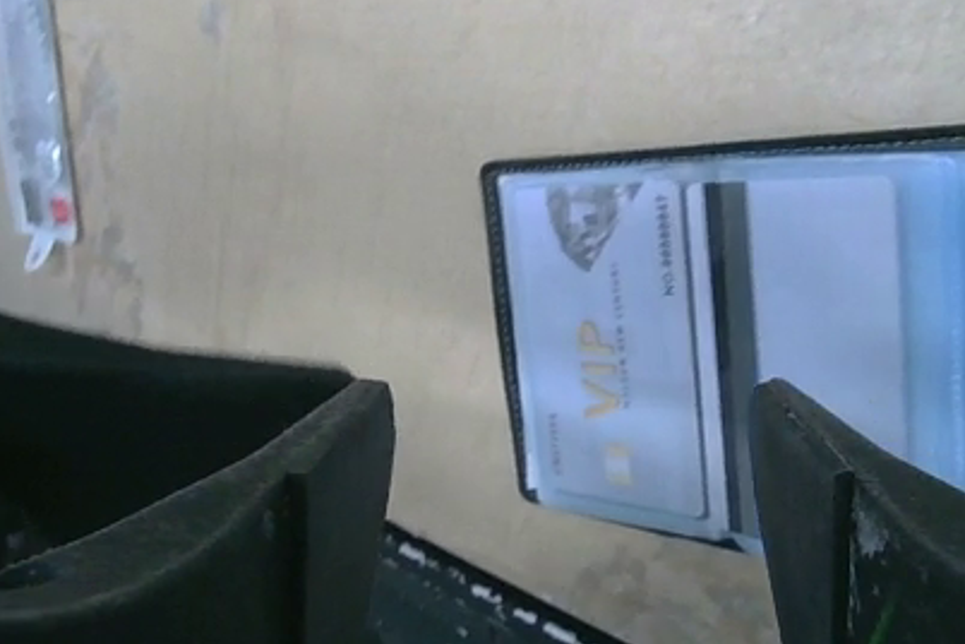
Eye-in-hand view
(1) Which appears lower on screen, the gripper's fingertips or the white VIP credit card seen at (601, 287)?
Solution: The gripper's fingertips.
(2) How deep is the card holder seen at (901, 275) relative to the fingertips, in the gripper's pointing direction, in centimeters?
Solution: 4.1cm.
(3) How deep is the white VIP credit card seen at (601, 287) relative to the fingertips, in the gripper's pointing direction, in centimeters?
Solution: 7.6cm.
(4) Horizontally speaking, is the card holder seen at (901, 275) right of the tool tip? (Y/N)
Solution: Y.
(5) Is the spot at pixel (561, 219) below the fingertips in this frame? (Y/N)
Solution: N.
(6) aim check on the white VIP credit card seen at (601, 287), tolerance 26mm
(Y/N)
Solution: N.
